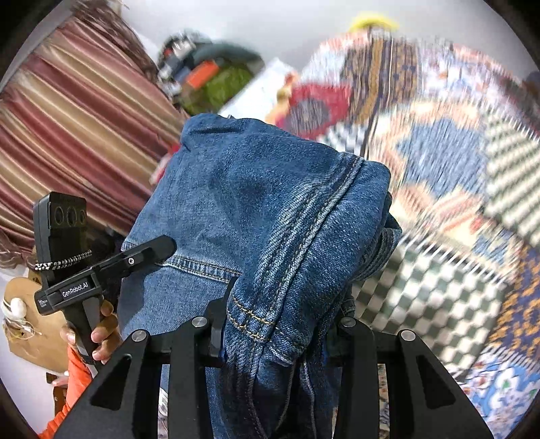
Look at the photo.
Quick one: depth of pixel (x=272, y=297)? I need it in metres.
Estimated at 0.074 m.
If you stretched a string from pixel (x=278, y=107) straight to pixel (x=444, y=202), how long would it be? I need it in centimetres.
Roughly 48.4 cm in a straight line.
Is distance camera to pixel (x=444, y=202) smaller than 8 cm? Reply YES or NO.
NO.
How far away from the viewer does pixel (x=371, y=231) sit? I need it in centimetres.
7.9 cm, roughly.
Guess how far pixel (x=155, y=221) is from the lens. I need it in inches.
Looks like 7.1 in.
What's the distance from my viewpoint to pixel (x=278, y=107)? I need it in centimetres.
About 50.2 cm from the camera.
